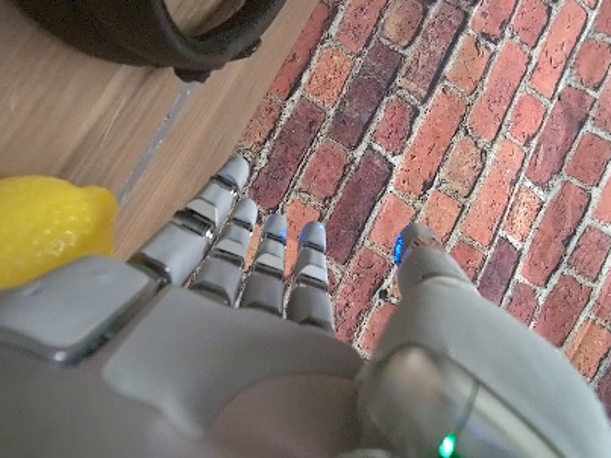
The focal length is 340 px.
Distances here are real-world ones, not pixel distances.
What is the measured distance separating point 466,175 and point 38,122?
606 mm

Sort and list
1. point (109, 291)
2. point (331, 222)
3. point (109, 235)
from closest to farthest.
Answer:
point (109, 291)
point (109, 235)
point (331, 222)

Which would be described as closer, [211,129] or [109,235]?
[109,235]

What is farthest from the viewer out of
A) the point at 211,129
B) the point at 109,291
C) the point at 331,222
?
the point at 331,222

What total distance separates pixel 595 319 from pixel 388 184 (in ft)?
1.433

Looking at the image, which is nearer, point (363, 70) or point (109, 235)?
point (109, 235)

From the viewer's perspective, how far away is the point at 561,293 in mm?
623

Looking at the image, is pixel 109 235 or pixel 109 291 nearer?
pixel 109 291

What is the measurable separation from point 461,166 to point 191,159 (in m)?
0.461

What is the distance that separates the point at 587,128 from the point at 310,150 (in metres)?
0.519

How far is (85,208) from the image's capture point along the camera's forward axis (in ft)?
0.477

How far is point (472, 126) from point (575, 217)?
9.67 inches

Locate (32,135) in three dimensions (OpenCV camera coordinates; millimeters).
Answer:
(-129, -41, 155)

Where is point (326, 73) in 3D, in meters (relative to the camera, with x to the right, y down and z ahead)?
(0.036, -0.248, 0.585)

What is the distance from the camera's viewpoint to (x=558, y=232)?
0.626m

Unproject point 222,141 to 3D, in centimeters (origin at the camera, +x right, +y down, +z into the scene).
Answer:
(-11.5, -11.0, 45.9)

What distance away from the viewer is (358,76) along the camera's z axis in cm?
59.0

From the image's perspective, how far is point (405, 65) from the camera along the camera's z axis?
1.971 ft

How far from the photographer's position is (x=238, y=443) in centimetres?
5.2

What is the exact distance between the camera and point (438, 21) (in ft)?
2.014

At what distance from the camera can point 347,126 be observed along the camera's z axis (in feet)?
1.909

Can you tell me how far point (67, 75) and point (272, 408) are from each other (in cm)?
17.5

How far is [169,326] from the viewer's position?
6.4 centimetres
